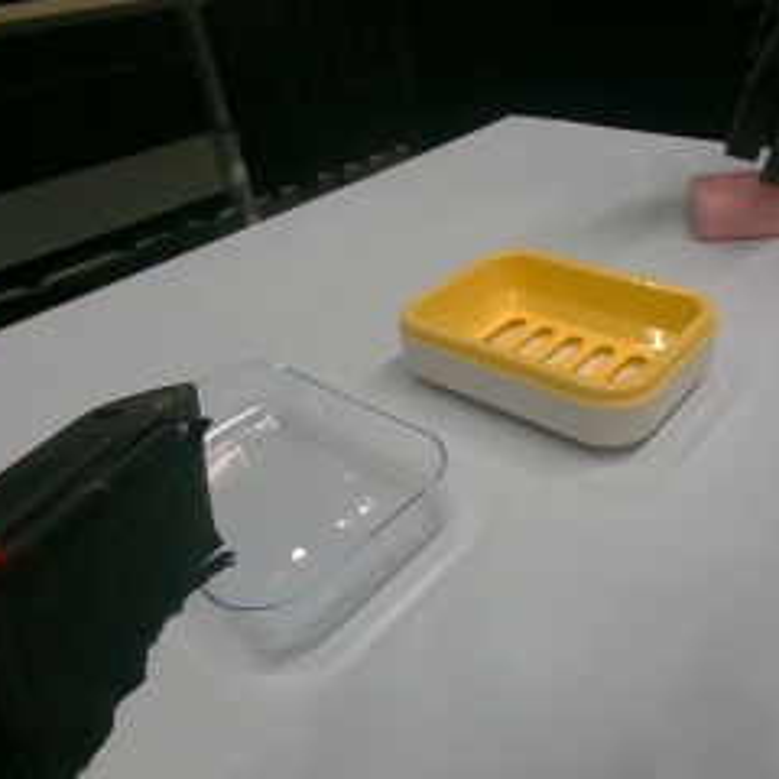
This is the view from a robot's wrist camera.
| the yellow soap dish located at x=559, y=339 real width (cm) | 13.6 |
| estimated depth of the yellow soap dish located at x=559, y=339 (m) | 0.346 |
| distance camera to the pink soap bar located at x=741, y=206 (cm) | 43.3 |
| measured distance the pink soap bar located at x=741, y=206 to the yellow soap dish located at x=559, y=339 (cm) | 17.4 |
